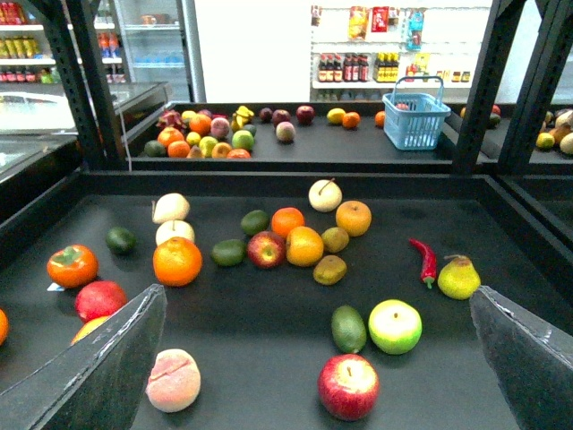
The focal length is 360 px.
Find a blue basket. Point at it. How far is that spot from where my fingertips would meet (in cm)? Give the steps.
Where the fingertips would meet: at (314, 299), depth ≈ 10.0 cm
Blue basket: at (414, 118), depth ≈ 143.9 cm
Ahead = object depth − fingertip depth = 143.9 − 10.0 = 133.9 cm
Right of the fingertips ≈ 51.2 cm
Down from the fingertips ≈ -43.1 cm
Straight-line distance = √(ahead² + right² + down²) = √(133.9² + 51.2² + (-43.1)²) = 149.7 cm
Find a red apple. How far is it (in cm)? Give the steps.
Position in the image: (348, 387)
Edges: (318, 387), (379, 387)
Size in the image = 379 − 318 = 61 px
True size ≈ 8.1 cm
Depth = focal length × true size / size in the image = 360 × 8.1 / 61 = 47.8 cm
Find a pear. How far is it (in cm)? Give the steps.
Position in the image: (458, 277)
Edges: (459, 254), (459, 299)
Size in the image = 299 − 254 = 45 px
True size ≈ 8.5 cm
Depth = focal length × true size / size in the image = 360 × 8.5 / 45 = 68.0 cm
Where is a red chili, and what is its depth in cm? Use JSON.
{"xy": [426, 260], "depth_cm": 76.4}
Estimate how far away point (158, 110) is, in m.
1.779
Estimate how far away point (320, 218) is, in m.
0.958
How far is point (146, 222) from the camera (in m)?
0.924
